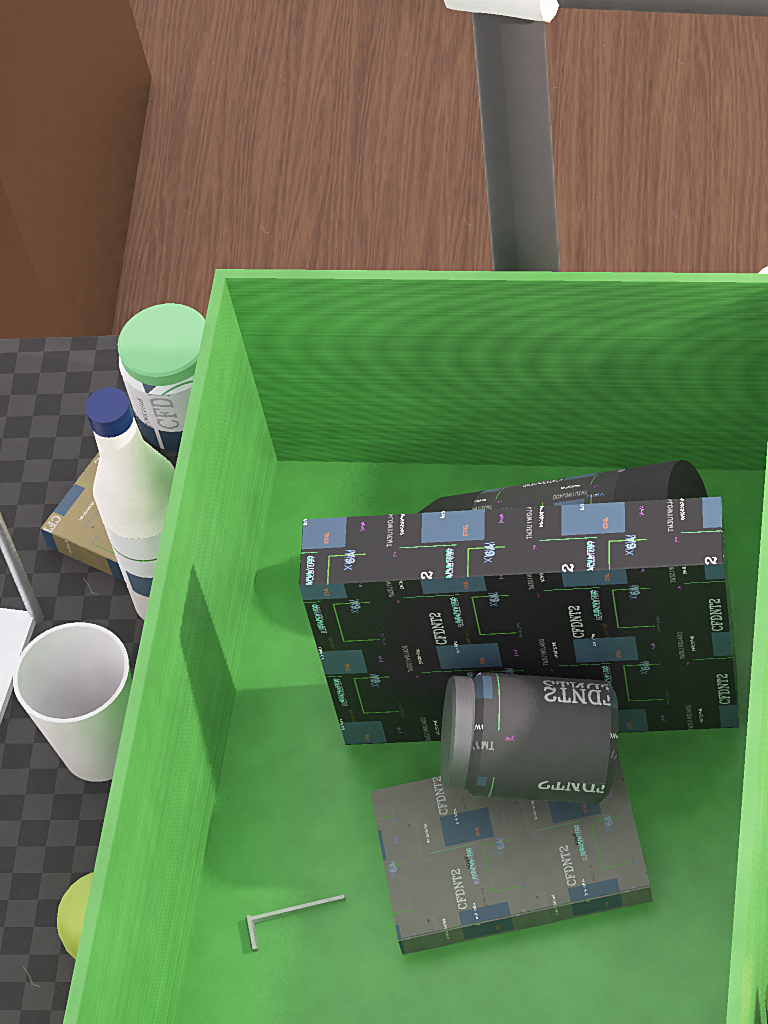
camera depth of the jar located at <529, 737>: 7 ft
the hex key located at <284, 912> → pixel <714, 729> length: 1 ft
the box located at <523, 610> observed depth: 7 ft
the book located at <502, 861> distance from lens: 7 ft
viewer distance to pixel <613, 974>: 7 ft
